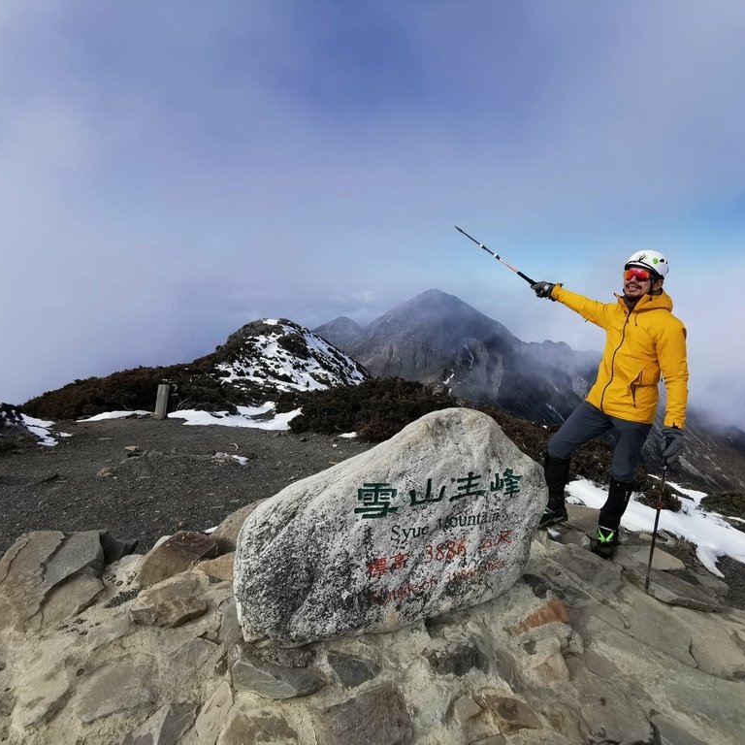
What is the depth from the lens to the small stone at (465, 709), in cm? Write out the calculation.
Edges: (454, 720), (475, 700)
Physical size across the line of sight ≈ 19.9 cm
Size in pixels = √((475 − 454)² + (720 − 700)²) = 29 px
Focal length ≈ 470 px
Depth = focal length × physical size ÷ size in pixels = 470 × 19.9 ÷ 29 = 322.5 cm
